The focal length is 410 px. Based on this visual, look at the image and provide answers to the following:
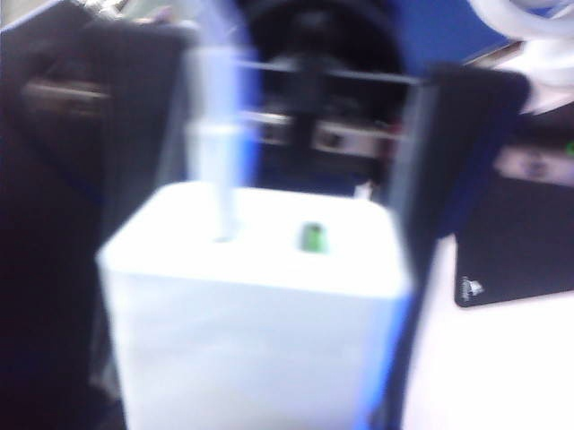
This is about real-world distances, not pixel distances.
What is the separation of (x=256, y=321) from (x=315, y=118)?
2.81 inches

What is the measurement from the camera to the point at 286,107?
0.114 m

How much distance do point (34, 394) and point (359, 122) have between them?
302mm

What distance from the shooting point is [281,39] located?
124mm

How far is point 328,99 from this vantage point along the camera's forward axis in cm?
11.9

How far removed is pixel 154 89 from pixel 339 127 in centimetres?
5.3

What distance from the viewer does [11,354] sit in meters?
0.283

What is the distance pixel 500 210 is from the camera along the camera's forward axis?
20.50 inches

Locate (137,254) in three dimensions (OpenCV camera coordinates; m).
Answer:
(-0.023, 0.006, 0.060)

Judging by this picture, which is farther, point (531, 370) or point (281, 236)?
point (531, 370)

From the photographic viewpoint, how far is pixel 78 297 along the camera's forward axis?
326 mm

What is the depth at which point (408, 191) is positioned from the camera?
8.1 centimetres

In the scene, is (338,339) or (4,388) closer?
(338,339)

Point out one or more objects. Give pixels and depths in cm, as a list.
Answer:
- white charger [259,305]: 6.1 cm

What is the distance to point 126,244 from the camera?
0.062 metres

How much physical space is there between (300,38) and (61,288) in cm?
29.5

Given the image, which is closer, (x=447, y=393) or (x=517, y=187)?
(x=447, y=393)

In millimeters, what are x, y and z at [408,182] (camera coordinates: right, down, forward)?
(23, -7, 82)
